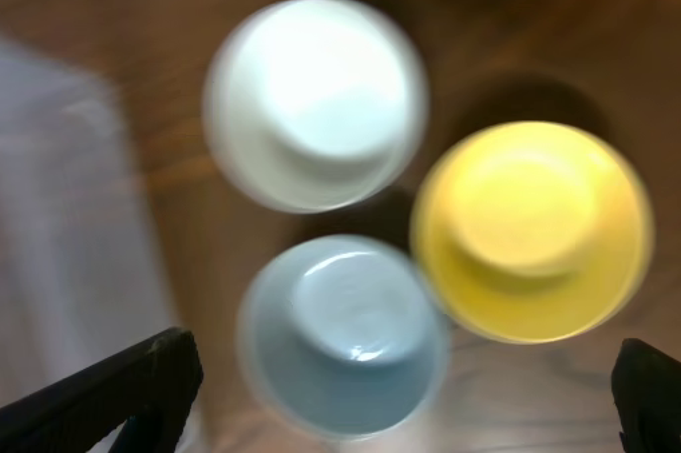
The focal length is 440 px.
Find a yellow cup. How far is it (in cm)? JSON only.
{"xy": [533, 230], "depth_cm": 27.5}
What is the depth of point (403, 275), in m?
0.288
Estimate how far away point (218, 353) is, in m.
0.315
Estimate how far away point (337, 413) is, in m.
0.270
